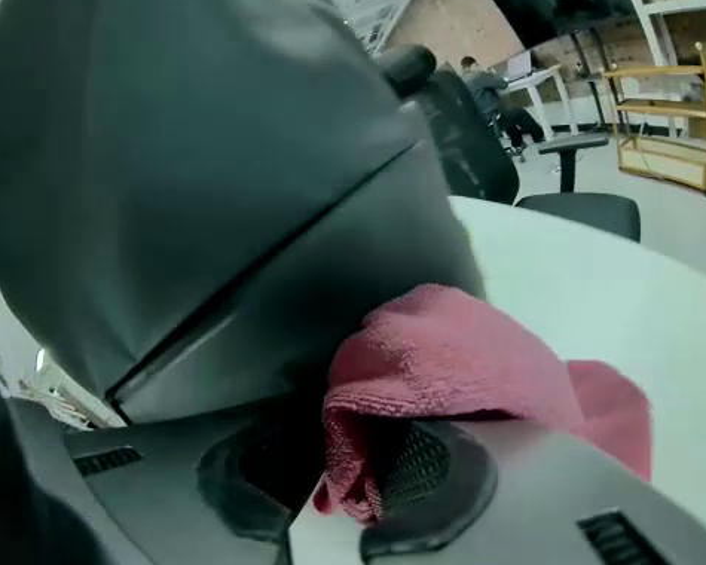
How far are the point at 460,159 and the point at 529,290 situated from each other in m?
0.703

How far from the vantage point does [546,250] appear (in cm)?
18.1

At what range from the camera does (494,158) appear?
2.294ft

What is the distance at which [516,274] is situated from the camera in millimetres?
187

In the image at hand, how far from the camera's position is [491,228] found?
0.256 m

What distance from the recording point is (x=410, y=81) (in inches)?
23.27

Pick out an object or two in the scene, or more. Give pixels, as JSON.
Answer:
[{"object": "backpack", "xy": [179, 152]}, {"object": "cloth", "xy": [476, 360]}]

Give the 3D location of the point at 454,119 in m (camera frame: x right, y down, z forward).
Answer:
(0.356, -0.567, 0.648)

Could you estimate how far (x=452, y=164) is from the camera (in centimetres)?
67.8

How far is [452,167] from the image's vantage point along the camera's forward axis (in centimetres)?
68.0

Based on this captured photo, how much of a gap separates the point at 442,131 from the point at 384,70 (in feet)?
0.925

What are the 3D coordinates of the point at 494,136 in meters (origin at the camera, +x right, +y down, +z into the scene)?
(0.540, -0.553, 0.686)

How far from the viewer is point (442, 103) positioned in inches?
24.81
